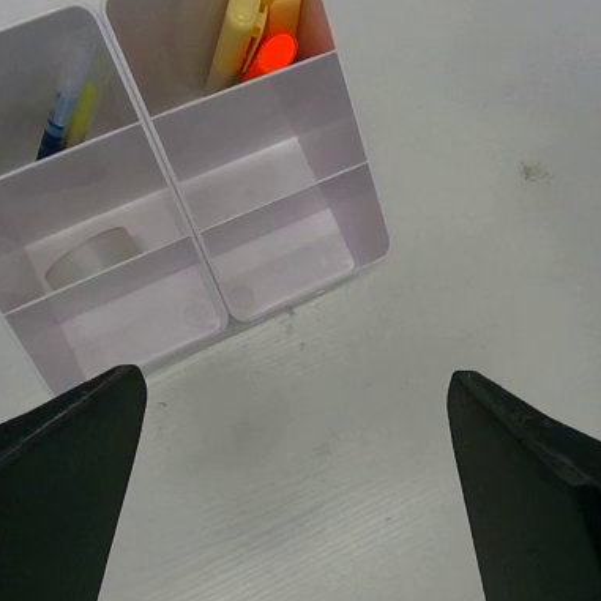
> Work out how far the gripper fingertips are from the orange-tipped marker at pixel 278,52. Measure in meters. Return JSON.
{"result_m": 0.199}
